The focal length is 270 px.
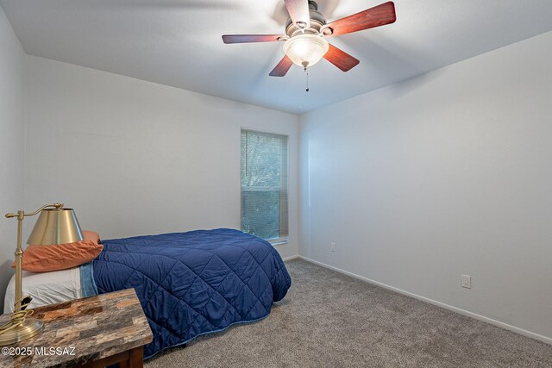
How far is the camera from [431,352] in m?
1.89

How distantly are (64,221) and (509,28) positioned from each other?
10.0 ft

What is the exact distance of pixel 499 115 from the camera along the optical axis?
7.43 ft

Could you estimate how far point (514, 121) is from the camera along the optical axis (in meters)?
2.19

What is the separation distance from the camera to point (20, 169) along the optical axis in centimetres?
225

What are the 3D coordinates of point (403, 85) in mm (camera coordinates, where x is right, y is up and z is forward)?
(1413, 1092, 2953)

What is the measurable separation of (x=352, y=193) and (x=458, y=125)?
4.54ft

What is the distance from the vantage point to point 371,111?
3.28 metres

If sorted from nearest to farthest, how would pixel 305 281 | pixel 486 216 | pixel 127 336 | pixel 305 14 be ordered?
pixel 127 336
pixel 305 14
pixel 486 216
pixel 305 281

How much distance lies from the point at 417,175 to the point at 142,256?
106 inches

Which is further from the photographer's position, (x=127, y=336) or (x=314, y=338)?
(x=314, y=338)

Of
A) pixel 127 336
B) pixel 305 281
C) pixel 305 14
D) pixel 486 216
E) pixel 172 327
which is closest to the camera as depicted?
pixel 127 336

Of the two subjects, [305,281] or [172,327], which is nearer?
[172,327]

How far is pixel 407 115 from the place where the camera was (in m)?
2.91

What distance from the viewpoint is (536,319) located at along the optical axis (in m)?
2.07

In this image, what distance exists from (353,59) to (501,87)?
1.40 m

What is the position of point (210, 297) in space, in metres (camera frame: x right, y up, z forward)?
(-0.52, -0.90, 2.10)

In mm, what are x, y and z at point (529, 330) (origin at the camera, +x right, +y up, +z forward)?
(2001, -1159, 2102)

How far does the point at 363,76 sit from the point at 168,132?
2287 mm

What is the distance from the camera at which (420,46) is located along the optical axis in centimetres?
222

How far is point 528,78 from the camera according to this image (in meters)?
2.13

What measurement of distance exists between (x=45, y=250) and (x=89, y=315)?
0.73 metres

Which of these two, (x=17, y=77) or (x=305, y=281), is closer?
(x=17, y=77)
